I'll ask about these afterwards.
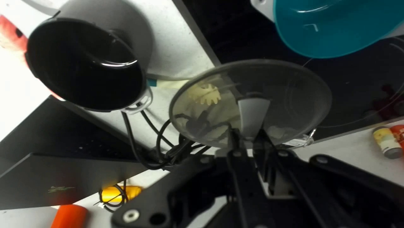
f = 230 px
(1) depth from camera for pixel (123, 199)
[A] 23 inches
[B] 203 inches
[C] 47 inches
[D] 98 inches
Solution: A
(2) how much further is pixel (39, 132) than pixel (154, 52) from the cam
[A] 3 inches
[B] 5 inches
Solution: B
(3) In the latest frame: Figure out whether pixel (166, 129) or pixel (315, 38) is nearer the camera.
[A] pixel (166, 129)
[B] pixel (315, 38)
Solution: B
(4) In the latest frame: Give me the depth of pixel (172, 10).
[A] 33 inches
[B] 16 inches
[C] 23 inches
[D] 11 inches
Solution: D
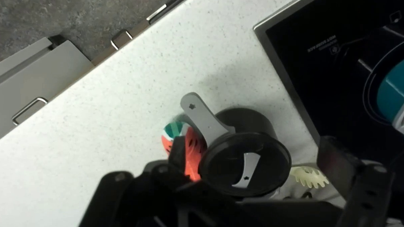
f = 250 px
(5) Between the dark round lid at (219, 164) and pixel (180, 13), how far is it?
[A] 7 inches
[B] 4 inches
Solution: A
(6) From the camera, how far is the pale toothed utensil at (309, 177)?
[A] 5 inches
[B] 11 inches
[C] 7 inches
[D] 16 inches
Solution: D
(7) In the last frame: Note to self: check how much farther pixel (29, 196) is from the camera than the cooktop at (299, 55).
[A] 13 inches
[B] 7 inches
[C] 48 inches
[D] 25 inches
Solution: B
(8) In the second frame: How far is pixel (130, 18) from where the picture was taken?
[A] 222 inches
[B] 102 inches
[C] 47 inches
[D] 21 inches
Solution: C
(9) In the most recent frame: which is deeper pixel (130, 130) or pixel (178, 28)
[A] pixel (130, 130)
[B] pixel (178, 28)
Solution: A
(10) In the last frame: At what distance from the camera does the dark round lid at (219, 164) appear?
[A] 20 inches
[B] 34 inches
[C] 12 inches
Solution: C
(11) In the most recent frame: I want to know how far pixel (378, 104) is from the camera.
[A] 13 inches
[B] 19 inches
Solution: A
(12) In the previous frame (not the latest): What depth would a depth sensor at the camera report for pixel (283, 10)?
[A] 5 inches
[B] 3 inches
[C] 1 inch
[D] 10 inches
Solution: D
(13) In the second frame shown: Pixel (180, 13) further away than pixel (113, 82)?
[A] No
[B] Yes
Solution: A
